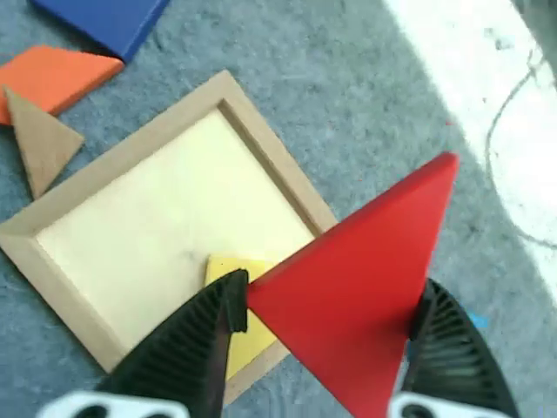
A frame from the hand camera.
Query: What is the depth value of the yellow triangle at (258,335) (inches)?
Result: 6.9
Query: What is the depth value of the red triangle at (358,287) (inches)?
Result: 4.3
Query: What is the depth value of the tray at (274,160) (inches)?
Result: 7.1
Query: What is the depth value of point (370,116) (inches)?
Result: 7.9
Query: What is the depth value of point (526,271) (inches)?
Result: 8.6
